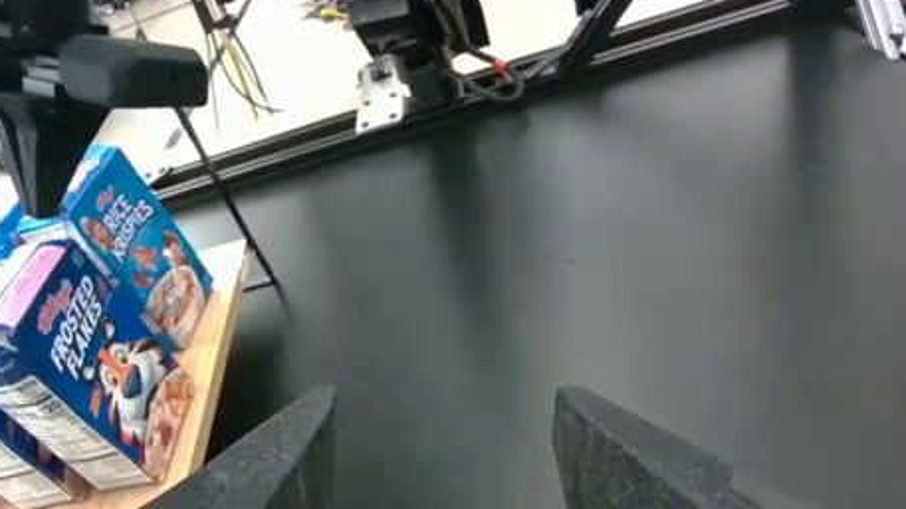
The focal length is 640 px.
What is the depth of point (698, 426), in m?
0.322
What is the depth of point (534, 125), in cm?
59.1
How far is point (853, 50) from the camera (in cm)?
52.0
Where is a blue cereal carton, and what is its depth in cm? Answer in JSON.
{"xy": [121, 226], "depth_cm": 39.2}
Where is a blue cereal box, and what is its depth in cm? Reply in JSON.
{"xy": [52, 345], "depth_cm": 28.8}
